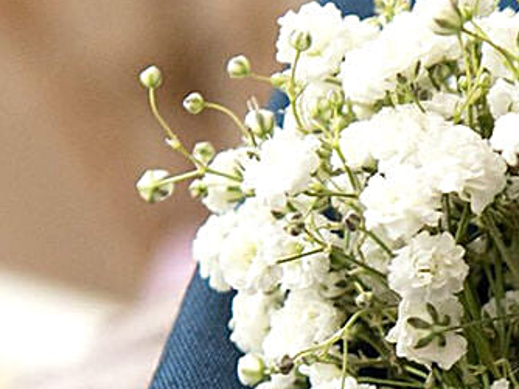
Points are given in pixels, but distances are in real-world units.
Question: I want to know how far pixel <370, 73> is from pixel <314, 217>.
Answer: 0.6in

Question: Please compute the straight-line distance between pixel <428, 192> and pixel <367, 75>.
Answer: 0.7in

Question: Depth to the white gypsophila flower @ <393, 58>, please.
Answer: 9.8in

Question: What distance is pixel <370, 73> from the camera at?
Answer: 9.8in

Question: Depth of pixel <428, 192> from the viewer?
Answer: 9.5in

